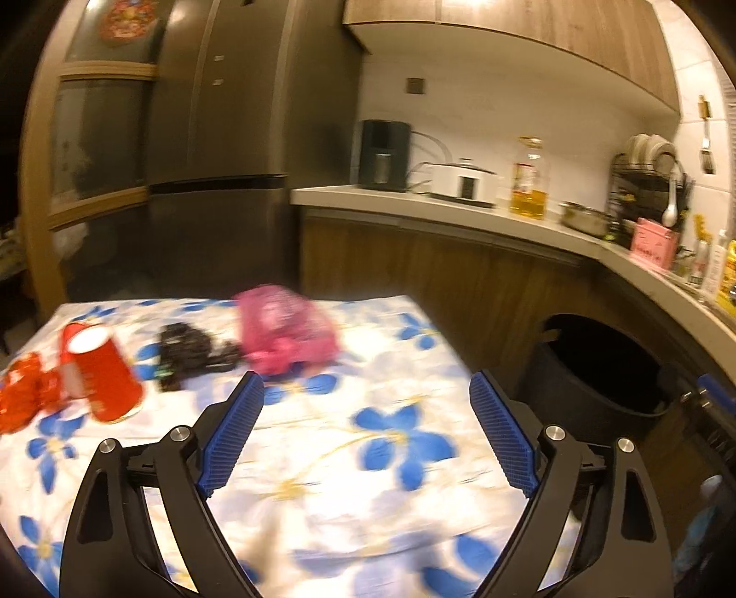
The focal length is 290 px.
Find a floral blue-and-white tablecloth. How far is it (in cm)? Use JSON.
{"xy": [321, 460], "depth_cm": 20.2}
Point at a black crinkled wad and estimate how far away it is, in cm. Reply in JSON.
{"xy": [188, 356], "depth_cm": 25.1}
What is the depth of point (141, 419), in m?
0.19
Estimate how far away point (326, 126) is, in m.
0.92
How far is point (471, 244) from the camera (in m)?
0.77
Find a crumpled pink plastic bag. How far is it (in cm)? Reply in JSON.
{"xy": [288, 329], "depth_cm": 28.6}
